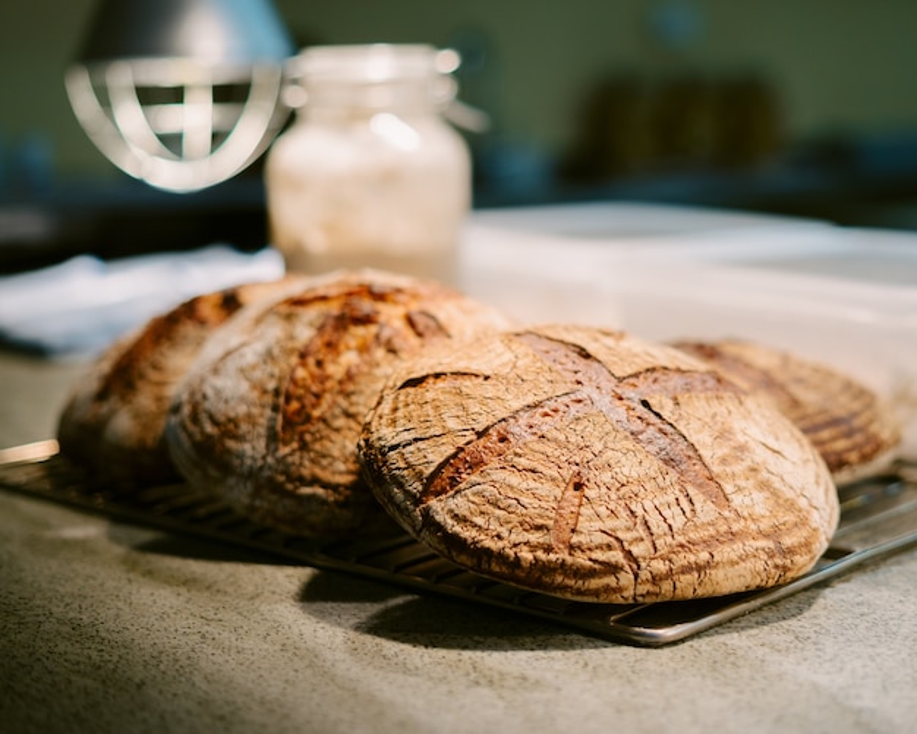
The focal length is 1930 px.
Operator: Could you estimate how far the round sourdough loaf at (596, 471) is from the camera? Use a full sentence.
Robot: The estimated depth of the round sourdough loaf at (596, 471) from the camera is 90.6 centimeters.
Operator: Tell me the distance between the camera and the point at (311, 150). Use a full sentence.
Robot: The distance from the camera to the point at (311, 150) is 130.9 centimeters.
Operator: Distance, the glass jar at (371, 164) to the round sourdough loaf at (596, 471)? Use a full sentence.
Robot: The round sourdough loaf at (596, 471) lies at a distance from the glass jar at (371, 164) of about 44.8 centimeters.
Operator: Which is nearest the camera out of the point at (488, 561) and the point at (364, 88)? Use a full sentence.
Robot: The nearer to the camera, of the point at (488, 561) and the point at (364, 88), is the point at (488, 561).
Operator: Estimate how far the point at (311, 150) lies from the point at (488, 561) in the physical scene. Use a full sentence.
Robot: The point at (488, 561) and the point at (311, 150) are 49.5 centimeters apart.
